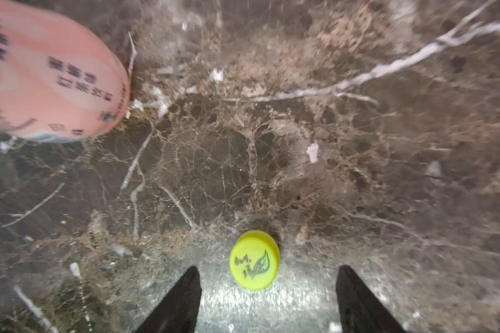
If the gripper were to line up with the bottle at (42, 81), would it shift left or right?
left
Find the gripper-frame vertical offset from the pointing axis to the bottle at (42, 81). Give it in mm. Number only. Use signs: + is up.
+71
Where does the yellow-green cap sit laterally compared with the fingertips? Give it in mm. Number only. Positive means left.
+8
Looking down the gripper's axis, how far ahead of the tips is the bottle at (42, 81)? Give it in mm. Number only.
39
